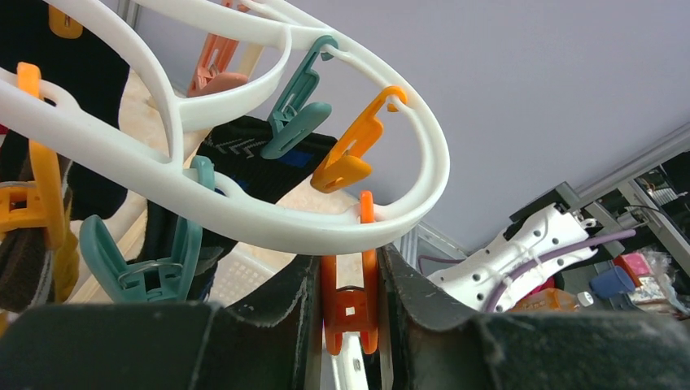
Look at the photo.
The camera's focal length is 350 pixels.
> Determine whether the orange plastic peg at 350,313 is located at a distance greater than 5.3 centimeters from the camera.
Yes.
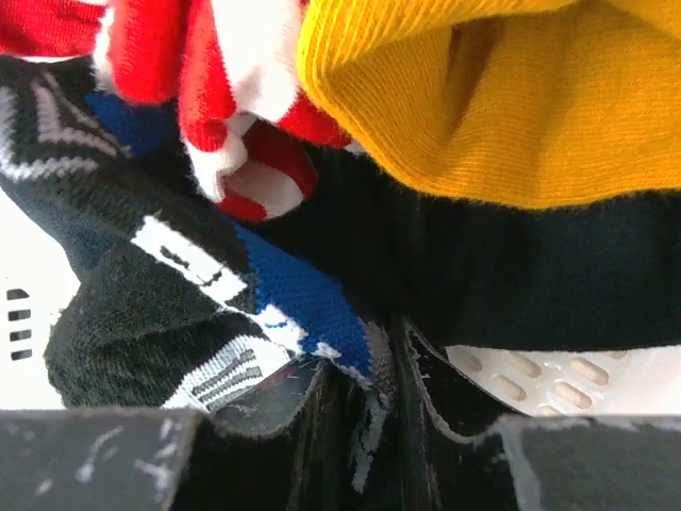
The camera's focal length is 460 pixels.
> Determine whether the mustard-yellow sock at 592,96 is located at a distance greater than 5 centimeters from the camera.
Yes.
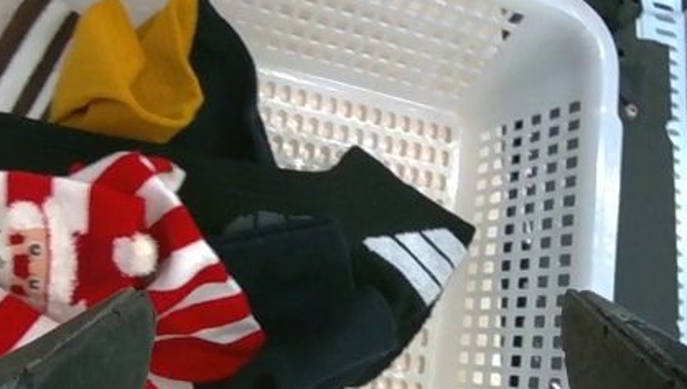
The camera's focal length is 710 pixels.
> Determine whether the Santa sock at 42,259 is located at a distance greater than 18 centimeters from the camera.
Yes.
